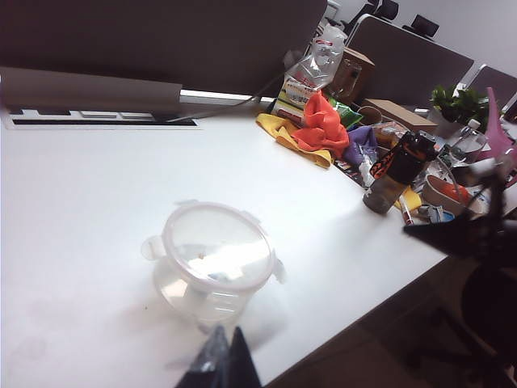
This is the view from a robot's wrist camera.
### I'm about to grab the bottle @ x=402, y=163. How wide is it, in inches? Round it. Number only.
3

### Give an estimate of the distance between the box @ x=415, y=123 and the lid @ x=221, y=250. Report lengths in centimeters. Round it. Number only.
107

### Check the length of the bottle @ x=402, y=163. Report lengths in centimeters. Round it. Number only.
22

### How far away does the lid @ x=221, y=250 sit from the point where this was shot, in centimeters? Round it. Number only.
49

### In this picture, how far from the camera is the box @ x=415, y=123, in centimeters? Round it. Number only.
132

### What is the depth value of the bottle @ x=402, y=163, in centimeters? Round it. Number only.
86

